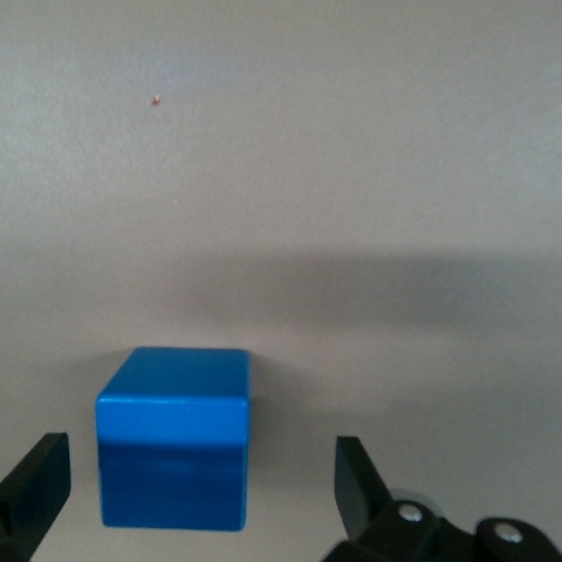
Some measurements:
the blue block near (172, 410) width, estimated: 48 millimeters.
